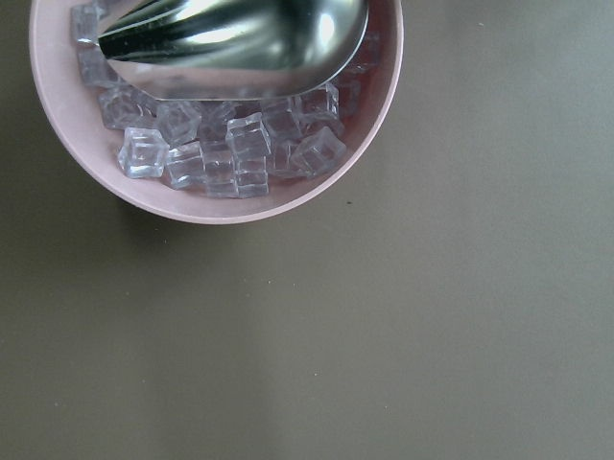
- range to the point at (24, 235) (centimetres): 33.6
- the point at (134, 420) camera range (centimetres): 34.1
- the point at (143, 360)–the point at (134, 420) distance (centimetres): 4.7
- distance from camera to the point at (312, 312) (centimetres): 33.8
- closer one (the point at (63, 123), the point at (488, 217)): point at (63, 123)
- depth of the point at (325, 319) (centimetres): 33.8
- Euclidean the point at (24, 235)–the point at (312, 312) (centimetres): 22.6
